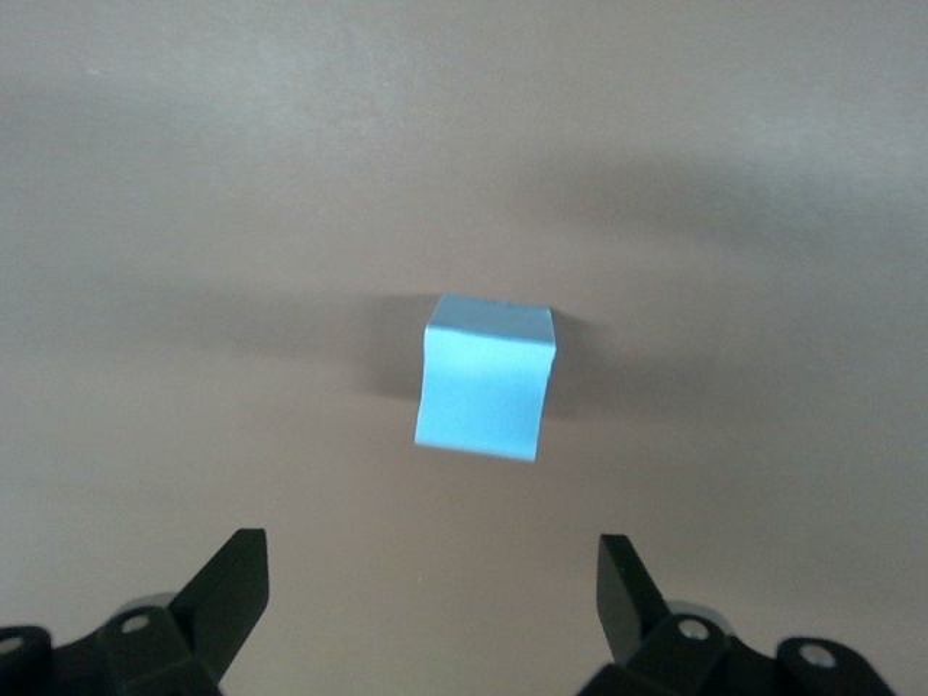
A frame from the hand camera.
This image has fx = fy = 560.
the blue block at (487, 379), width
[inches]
2.3 inches
